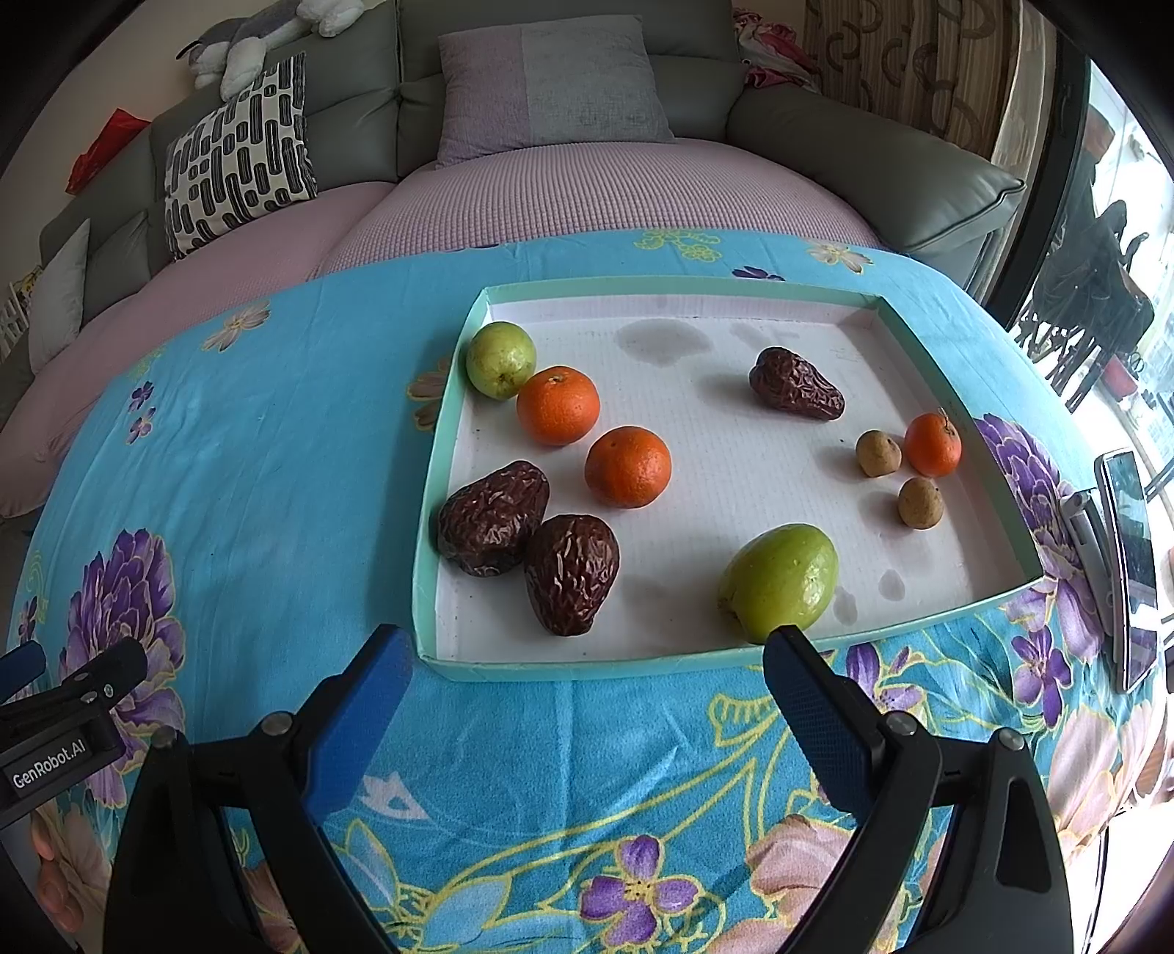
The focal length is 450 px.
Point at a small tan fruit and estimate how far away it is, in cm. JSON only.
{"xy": [919, 501], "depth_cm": 17.4}
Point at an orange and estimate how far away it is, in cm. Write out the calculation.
Location: (629, 465)
Edges: (586, 462), (670, 471)
Span in pixels = √((670 − 586)² + (471 − 462)²) = 84 px
True span ≈ 3.5 cm
Depth = focal length × true span ÷ span in pixels = 450 × 3.5 ÷ 84 = 18.8 cm
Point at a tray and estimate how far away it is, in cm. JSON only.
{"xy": [666, 349], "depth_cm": 26.1}
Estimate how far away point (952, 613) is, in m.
0.135
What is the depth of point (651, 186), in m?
0.436
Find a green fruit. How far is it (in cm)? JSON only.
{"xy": [780, 581], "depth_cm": 14.1}
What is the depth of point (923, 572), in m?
0.174
